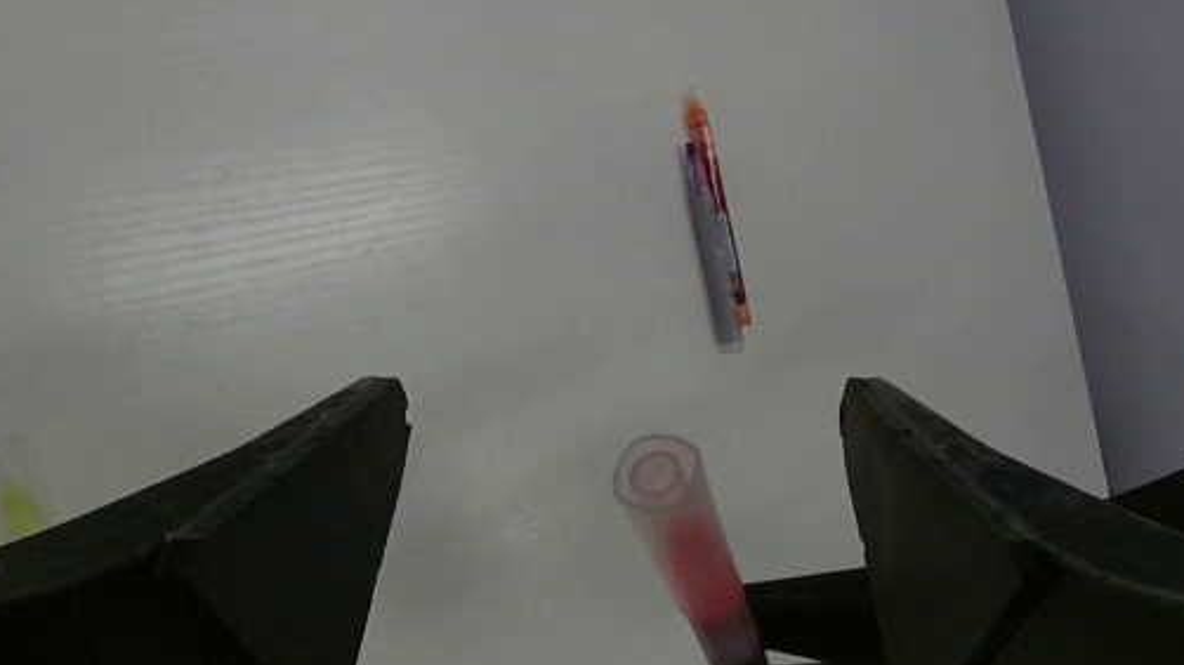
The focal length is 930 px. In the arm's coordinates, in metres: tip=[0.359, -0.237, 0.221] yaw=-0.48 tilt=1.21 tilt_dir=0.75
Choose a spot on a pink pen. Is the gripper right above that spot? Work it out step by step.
Pink pen: at (663, 491)
Going straight down, the gripper lands at: (230, 434)
Gap right in the image ≈ -0.001 m
Gap up in the image ≈ -0.016 m
Image right, in the arm's axes = (cos(yaw), sin(yaw)) = (cos(-0.48), sin(-0.48)) = (0.887, -0.462)
Image up, in the arm's axes = (-sin(yaw), cos(yaw)) = (0.462, 0.887)
Move = gap right × image right + gap up × image up = -0.001 × (0.887, -0.462) + (-0.016) × (0.462, 0.887) = (-0.008, -0.014) m
New position = tip + move = (0.359, -0.237) + (-0.008, -0.014) = (0.351, -0.251) m
Length of the move = √((-0.008)² + (-0.014)²) = 0.016 m
Lined up (within 0.02 m)? 0.016 < 0.02, so yes
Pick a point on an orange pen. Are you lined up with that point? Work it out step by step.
Orange pen: at (694, 114)
Going straight down, the gripper lands at: (230, 434)
Gap right in the image ≈ 0.206 m
Gap up in the image ≈ 0.161 m
Image right, in the arm's axes = (cos(yaw), sin(yaw)) = (cos(-0.48), sin(-0.48)) = (0.887, -0.462)
Image up, in the arm's axes = (-sin(yaw), cos(yaw)) = (0.462, 0.887)
Move = gap right × image right + gap up × image up = 0.206 × (0.887, -0.462) + 0.161 × (0.462, 0.887) = (0.257, 0.048) m
New position = tip + move = (0.359, -0.237) + (0.257, 0.048) = (0.616, -0.189) m
Length of the move = √(0.257² + 0.048²) = 0.261 m
Lined up (within 0.02 m)? 0.261 ≥ 0.02, so no
